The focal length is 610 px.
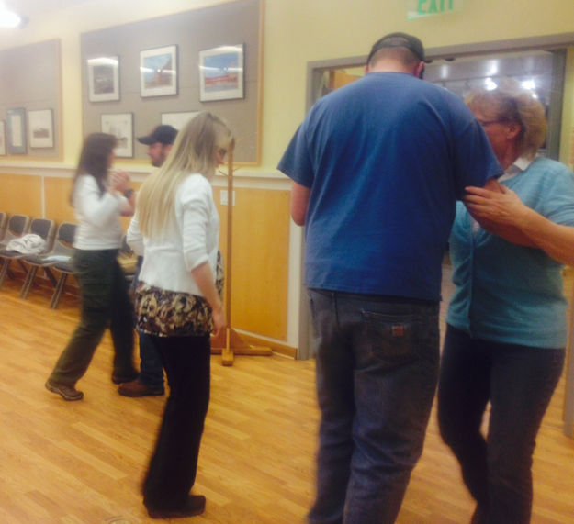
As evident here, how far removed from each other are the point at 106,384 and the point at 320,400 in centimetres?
240

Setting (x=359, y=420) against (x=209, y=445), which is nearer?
(x=359, y=420)

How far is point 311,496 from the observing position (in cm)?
242

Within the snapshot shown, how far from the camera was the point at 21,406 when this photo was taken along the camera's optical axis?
3291mm

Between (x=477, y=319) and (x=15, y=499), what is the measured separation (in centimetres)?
185

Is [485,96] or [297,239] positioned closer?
[485,96]

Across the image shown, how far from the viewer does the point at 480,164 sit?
1.37 metres

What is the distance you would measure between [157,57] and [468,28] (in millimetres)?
2634

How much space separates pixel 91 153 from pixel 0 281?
12.3 ft

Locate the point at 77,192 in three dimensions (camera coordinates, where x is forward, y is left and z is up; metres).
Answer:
(3.21, 1.10, 0.37)

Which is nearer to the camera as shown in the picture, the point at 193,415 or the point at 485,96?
the point at 485,96

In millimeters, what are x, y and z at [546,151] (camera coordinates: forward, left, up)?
(4898, -2086, 885)

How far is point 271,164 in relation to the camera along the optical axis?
438cm

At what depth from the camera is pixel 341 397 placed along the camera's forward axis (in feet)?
5.12

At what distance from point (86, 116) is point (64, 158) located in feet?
1.98

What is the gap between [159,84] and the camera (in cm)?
500

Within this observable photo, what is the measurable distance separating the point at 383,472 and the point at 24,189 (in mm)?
6179

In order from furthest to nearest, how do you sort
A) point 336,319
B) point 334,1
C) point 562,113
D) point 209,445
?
point 562,113 → point 334,1 → point 209,445 → point 336,319

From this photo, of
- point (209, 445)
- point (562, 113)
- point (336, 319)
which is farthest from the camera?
point (562, 113)

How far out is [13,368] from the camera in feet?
12.9

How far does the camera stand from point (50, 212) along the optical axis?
6.34 meters

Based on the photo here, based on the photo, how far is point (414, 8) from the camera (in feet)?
11.7

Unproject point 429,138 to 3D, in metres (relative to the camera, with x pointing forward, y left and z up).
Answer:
(1.35, -0.32, 0.27)
